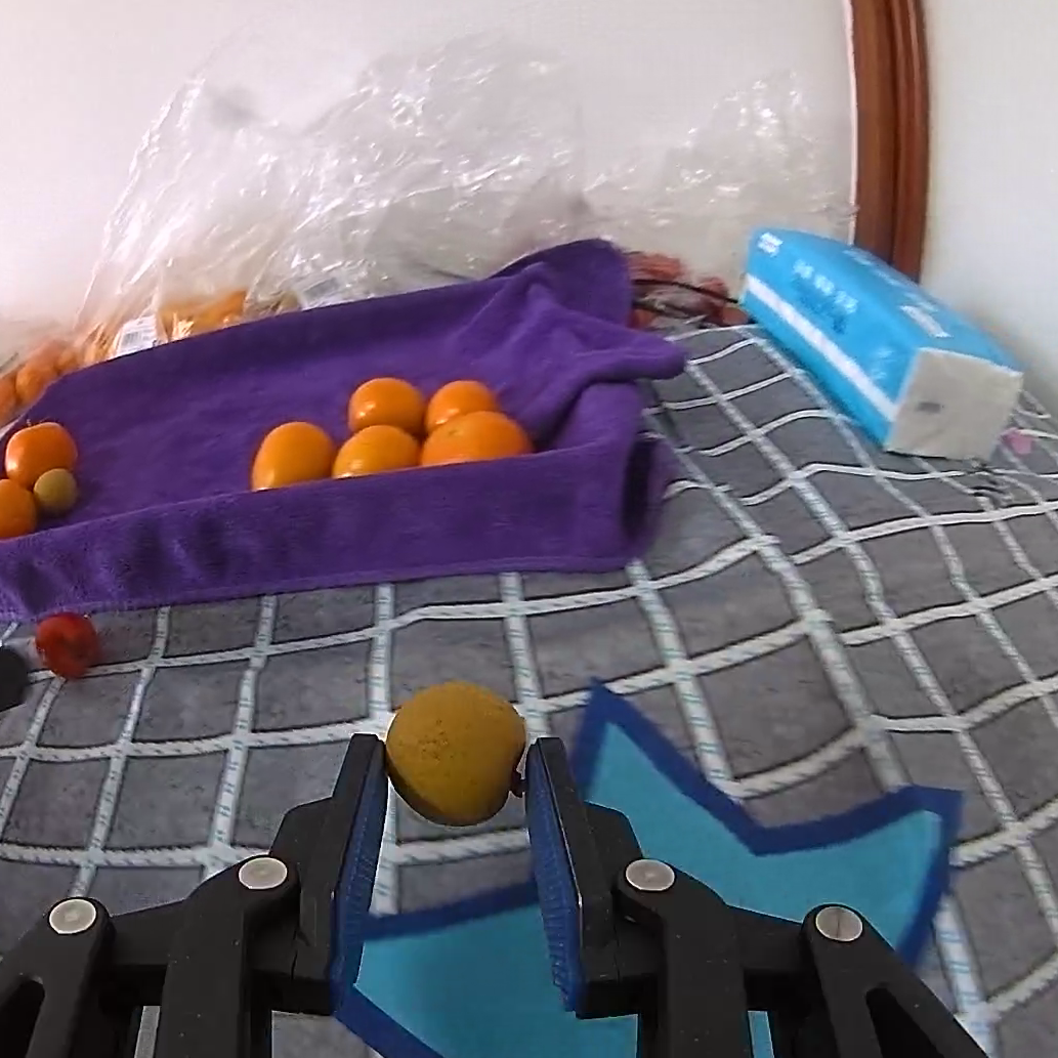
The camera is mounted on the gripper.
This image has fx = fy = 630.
As a diptych made by cutting this image in two, which panel shows the blue tissue pack, right or left? Right
If something is placed just right of the small red fruit @ (67,642) in the picture, is it on the side of the small red fruit @ (67,642) that faces the blue tissue pack? Yes
Someone meant to say 'the right one' of the yellow-brown fruit @ (455,753) and the small red fruit @ (67,642), as the camera sees them, but said 'the left one' by mistake. Which did they intend, the yellow-brown fruit @ (455,753) or the small red fruit @ (67,642)? The yellow-brown fruit
If the yellow-brown fruit @ (455,753) and the blue tissue pack were towed in a line straight toward the camera, would the yellow-brown fruit @ (455,753) be in front? Yes
If someone blew on the purple towel tray @ (261,542) from the side facing the middle of the photo, which way would it drift in the image, left or right? Left
